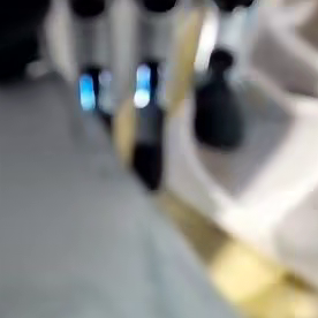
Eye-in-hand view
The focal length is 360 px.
Estimate the distance between the camera and point x=108, y=44.
(A) 4.1 in
(B) 8.3 in
Answer:
A
farther from camera: point x=140, y=91 than point x=18, y=32?
(A) No
(B) Yes
Answer:
B
Who is nearer to the camera, point x=195, y=291 or point x=119, y=1?
(A) point x=195, y=291
(B) point x=119, y=1
Answer:
A
Determine whether point x=142, y=245 is located at a distance greater than 1 in from the camera.
(A) No
(B) Yes
Answer:
B
What is the true 3D distance from point x=195, y=291 to point x=142, y=245?
Answer:
0.6 in
